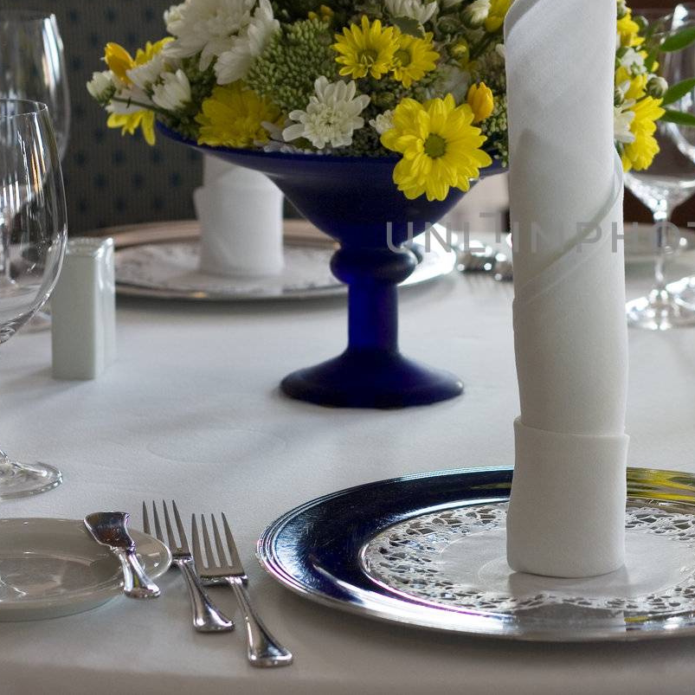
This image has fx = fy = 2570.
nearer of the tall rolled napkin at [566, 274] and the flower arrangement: tall rolled napkin
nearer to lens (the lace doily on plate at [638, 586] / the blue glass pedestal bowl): lace doily on plate
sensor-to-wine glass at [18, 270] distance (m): 1.40
